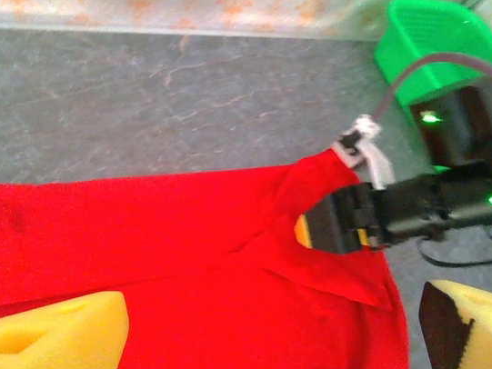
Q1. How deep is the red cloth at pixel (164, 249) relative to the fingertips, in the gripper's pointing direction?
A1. About 8.9 inches.

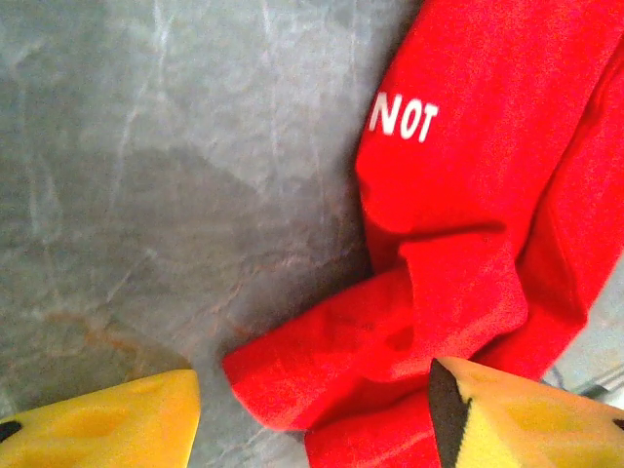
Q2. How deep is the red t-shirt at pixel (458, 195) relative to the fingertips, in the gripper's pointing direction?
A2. About 1.5 inches.

